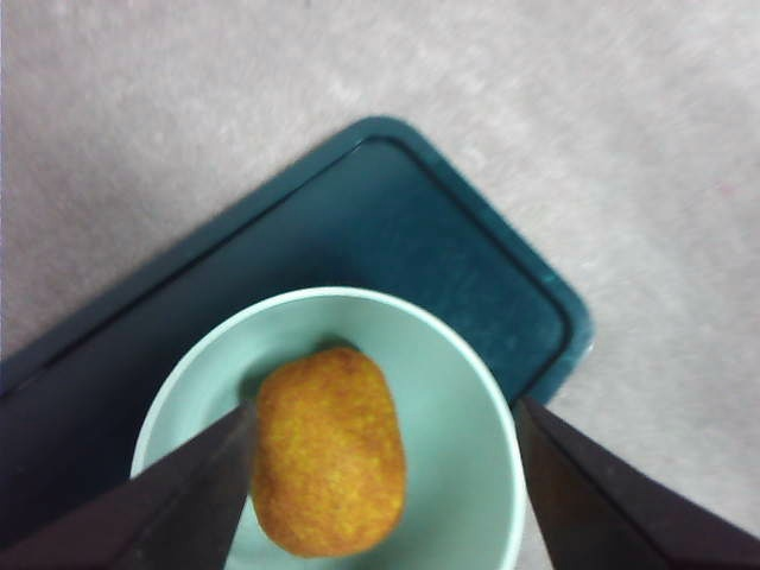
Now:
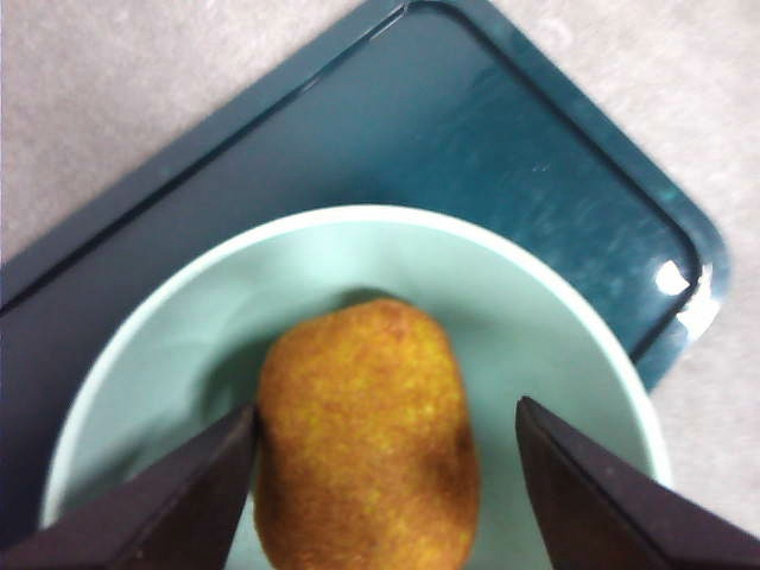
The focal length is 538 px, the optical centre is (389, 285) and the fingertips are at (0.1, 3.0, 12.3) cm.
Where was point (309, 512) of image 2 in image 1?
[294, 489]
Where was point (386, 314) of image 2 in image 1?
[341, 357]
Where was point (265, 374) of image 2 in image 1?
[261, 400]
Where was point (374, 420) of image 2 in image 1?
[335, 426]
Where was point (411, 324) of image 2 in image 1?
[358, 364]
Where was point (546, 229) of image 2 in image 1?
[463, 299]
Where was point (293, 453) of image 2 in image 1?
[282, 450]
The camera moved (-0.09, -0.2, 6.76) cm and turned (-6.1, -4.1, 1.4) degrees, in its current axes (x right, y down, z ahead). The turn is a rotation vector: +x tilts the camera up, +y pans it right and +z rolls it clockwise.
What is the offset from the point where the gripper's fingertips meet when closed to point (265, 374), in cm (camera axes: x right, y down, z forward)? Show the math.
Same point in image 1: (261, 400)
Lens distortion: small
With the camera's turn undone = (261, 400) rotated by (6.1, 4.1, -1.4) degrees = (305, 343)
Disparity in x = 305 − 265 = 40 px
Pixels from centre = 305 − 389 = -84 px
Depth = (focal length × move right − pixels from centre × move ahead) ÷ disparity = (538 × (-0.09) − (-84) × 6.76) ÷ 40 = (-48.42 − (-567.84)) ÷ 40 = 519.42 ÷ 40 = 13.0 cm
Right of the camera = (x − centre x) × depth ÷ focal length = (265 − 389) × 13.0 ÷ 538 = -3.0 cm
Down from the camera = (y − centre y) × depth ÷ focal length = (374 − 285) × 13.0 ÷ 538 = 2.2 cm
Offset = (right, down, depth) − fingertips = (-3.0, 2.2, 13.0) − (0.1, 3.0, 12.3) = (-3.1, -0.8, 0.7) cm
Would closing now pinch that exact spot? maybe
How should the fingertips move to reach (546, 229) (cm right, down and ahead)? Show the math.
Same point in image 1: (463, 299)
Lens distortion: small
With the camera's turn undone = (463, 299) rotated by (6.1, 4.1, -1.4) degrees = (503, 239)
Disparity in x = 503 − 546 = -43 px
Pixels from centre = 503 − 389 = 114 px
Depth = (focal length × move right − pixels from centre × move ahead) ÷ disparity = (538 × (-0.09) − 114 × 6.76) ÷ (-43) = (-48.42 − 770.64) ÷ (-43) = -819.06 ÷ (-43) = 19.0 cm
Right of the camera = (x − centre x) × depth ÷ focal length = (546 − 389) × 19.0 ÷ 538 = 5.5 cm
Down from the camera = (y − centre y) × depth ÷ focal length = (229 − 285) × 19.0 ÷ 538 = -2.0 cm
Offset = (right, down, depth) − fingertips = (5.5, -2.0, 19.0) − (0.1, 3.0, 12.3) = (5.4, -5.0, 6.7) cm
Would closing now pinch that exact spot? no
